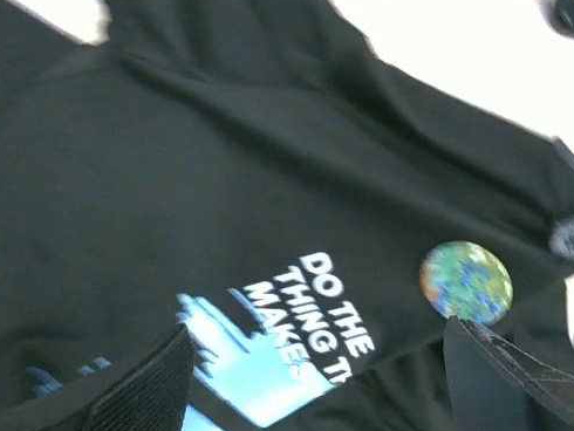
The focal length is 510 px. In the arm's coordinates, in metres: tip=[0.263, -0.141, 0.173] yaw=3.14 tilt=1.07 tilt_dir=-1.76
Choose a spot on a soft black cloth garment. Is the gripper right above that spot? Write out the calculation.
Soft black cloth garment: pixel (59, 187)
Where the gripper would land: (245, 342)
Offset right in the picture ≈ -0.094 m
Offset up in the picture ≈ 0.071 m
Picture right, in the arm's axes = (cos(yaw), sin(yaw)) = (cos(3.14), sin(3.14)) = (-1.000, 0.002)
Picture up, in the arm's axes = (-sin(yaw), cos(yaw)) = (-0.002, -1.000)
Move = offset right × picture right + offset up × picture up = -0.094 × (-1.000, 0.002) + 0.071 × (-0.002, -1.000) = (0.094, -0.071) m
Target = tip + move = (0.263, -0.141) + (0.094, -0.071) = (0.357, -0.212) m
Distance to move = √(0.094² + (-0.071)²) = 0.118 m
Lined up (within 0.02 m)? 0.118 ≥ 0.02, so no
